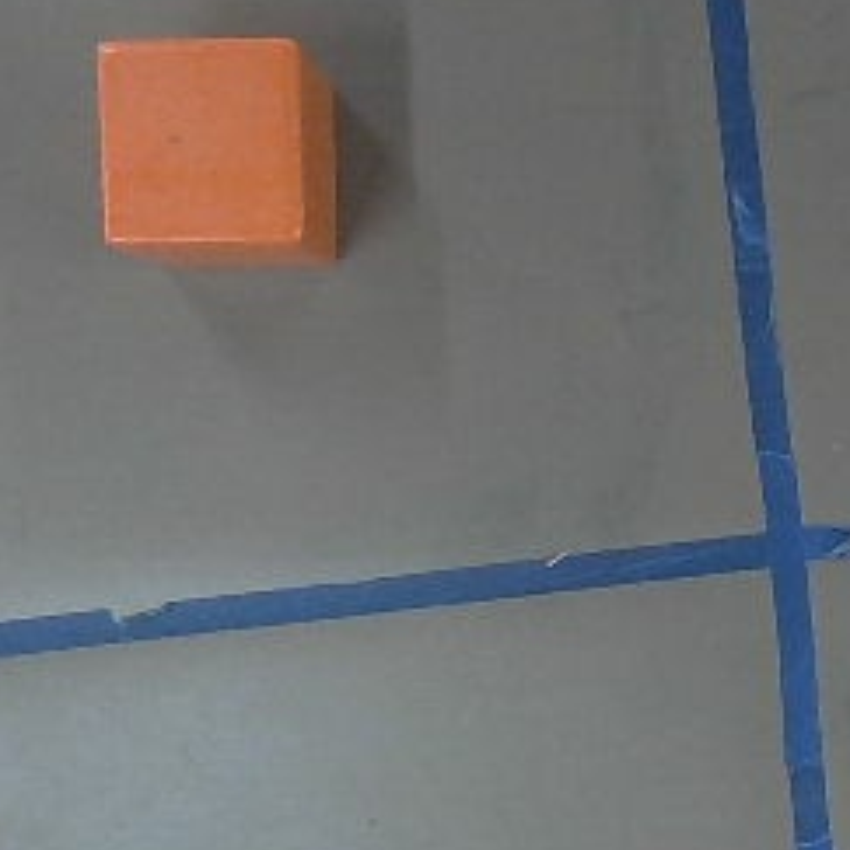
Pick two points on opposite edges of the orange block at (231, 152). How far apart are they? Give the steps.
True size ≈ 5.7 cm
Edge pixels: (103, 152), (334, 152)
Size in pixels = 334 − 103 = 231 px
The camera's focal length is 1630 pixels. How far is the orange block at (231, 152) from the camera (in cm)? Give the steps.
Depth = focal length × true size ÷ size in pixels = 1630 × 5.7 ÷ 231 = 40.2 cm
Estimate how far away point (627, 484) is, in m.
0.45
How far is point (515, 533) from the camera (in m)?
0.45
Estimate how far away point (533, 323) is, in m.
0.45
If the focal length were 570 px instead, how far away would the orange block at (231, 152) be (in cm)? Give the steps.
Depth = focal length × true size ÷ size in pixels = 570 × 5.7 ÷ 231 = 14.1 cm
